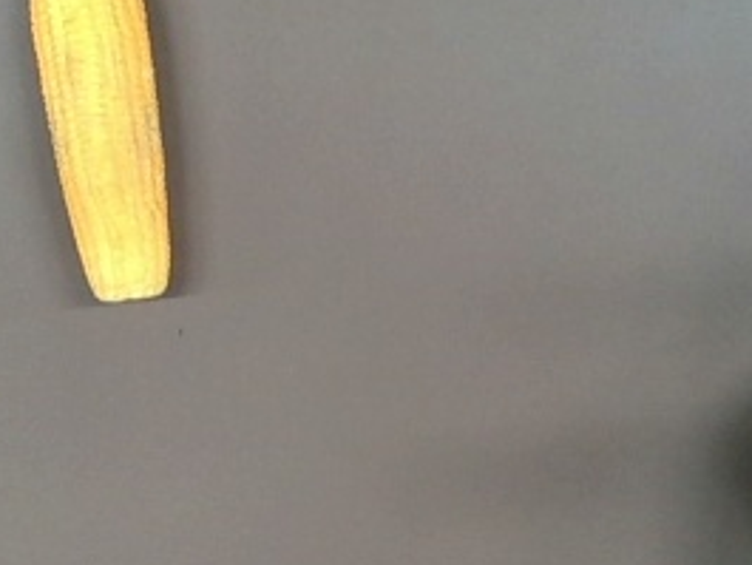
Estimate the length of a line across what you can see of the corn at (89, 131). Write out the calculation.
Physical size ≈ 4.9 cm
Endpoints: (51, 137), (158, 122)
Size in the image = √((158 − 51)² + (137 − 122)²) = 108 px
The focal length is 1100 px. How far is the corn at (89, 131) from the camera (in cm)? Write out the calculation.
Depth = focal length × physical size / size in the image = 1100 × 4.9 / 108 = 49.9 cm
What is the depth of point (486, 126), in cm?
54.2
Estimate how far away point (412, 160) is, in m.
0.55
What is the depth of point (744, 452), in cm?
58.8
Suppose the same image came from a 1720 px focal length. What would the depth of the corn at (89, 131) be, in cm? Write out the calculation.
Depth = focal length × physical size / size in the image = 1720 × 4.9 / 108 = 78.0 cm
